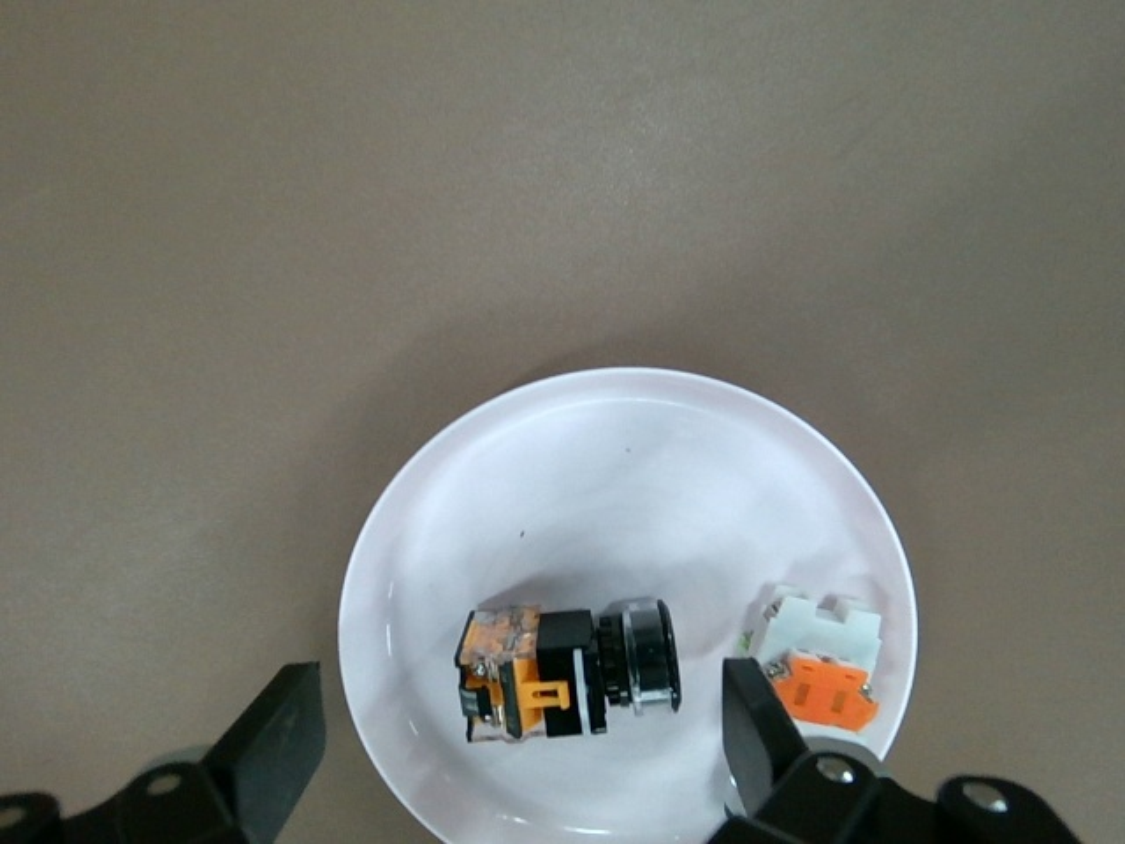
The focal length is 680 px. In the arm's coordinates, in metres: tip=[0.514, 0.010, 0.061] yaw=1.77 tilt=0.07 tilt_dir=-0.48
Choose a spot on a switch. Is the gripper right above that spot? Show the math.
Switch: at (563, 676)
Spot straight below the gripper: (540, 568)
Error right in the picture ~ 0.009 m
Error up in the picture ~ -0.022 m
Picture right, in the arm's axes = (cos(yaw), sin(yaw)) = (cos(1.77), sin(1.77)) = (-0.198, 0.980)
Picture up, in the arm's axes = (-sin(yaw), cos(yaw)) = (-0.980, -0.198)
Move = error right * picture right + error up * picture up = 0.009 * (-0.198, 0.980) + (-0.022) * (-0.980, -0.198) = (0.020, 0.013) m
Target = tip + move = (0.514, 0.010) + (0.020, 0.013) = (0.534, 0.023) m
Distance to move = sqrt(0.020**2 + 0.013**2) = 0.024 m
Lined up (within 0.02 m)? 0.024 >= 0.02, so no
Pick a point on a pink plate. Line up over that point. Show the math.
Pink plate: at (456, 475)
Spot straight below the gripper: (540, 568)
Error right in the picture ~ -0.026 m
Error up in the picture ~ 0.033 m
Picture right, in the arm's axes = (cos(yaw), sin(yaw)) = (cos(1.77), sin(1.77)) = (-0.198, 0.980)
Picture up, in the arm's axes = (-sin(yaw), cos(yaw)) = (-0.980, -0.198)
Move = error right * picture right + error up * picture up = -0.026 * (-0.198, 0.980) + 0.033 * (-0.980, -0.198) = (-0.027, -0.032) m
Target = tip + move = (0.514, 0.010) + (-0.027, -0.032) = (0.487, -0.022) m
Distance to move = sqrt((-0.027)**2 + (-0.032)**2) = 0.042 m
Lined up already (within 0.02 m)? 0.042 >= 0.02, so no
